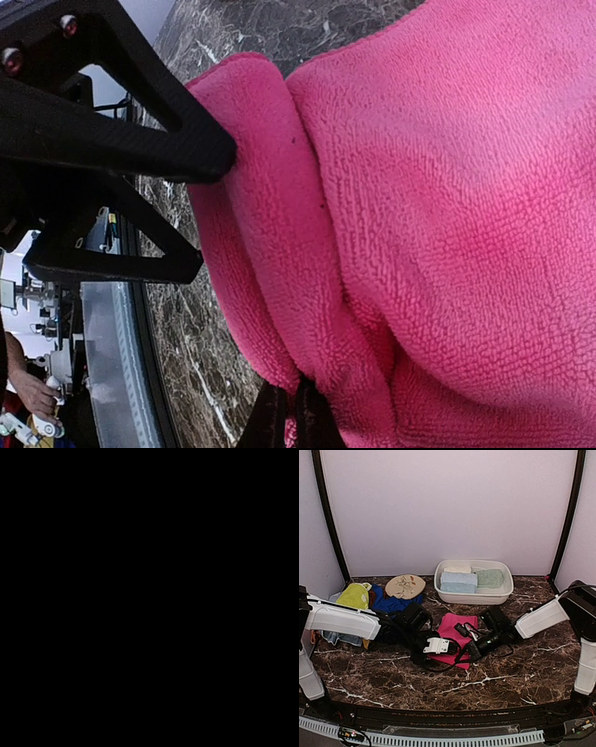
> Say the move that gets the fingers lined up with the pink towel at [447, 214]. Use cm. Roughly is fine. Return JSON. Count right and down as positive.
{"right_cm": 4, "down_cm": -6}
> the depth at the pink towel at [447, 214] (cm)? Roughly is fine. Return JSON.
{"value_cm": 7}
